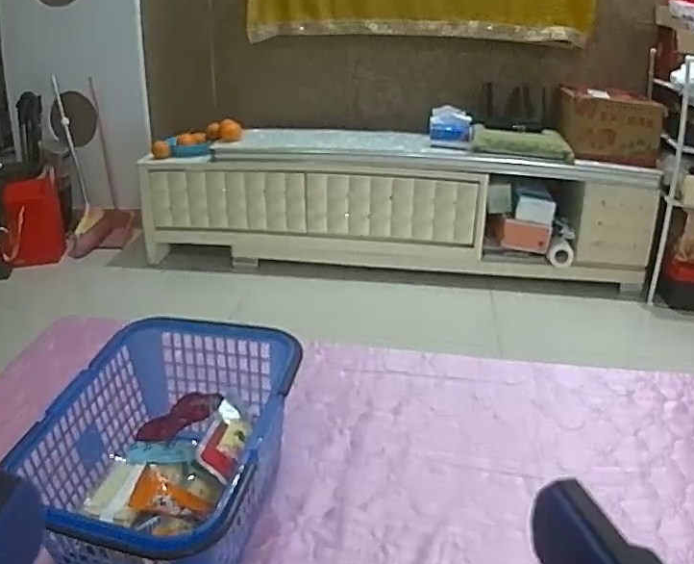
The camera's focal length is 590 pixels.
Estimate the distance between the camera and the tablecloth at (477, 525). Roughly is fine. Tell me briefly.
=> 0.5 metres or so.
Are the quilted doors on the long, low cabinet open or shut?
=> Shut
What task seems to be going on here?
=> A gripper seems to be putting packaged items into a basket or taking them out.
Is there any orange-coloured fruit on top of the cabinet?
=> Yes, at its left end
